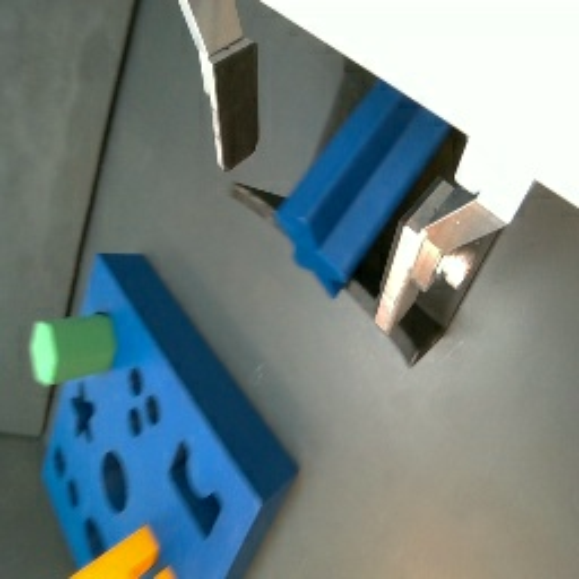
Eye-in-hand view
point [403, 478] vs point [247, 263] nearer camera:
point [403, 478]
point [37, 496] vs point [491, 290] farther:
point [37, 496]
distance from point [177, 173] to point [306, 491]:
0.24 meters
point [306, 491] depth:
0.27 meters
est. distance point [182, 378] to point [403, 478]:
0.17 meters
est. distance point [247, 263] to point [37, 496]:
0.40 meters
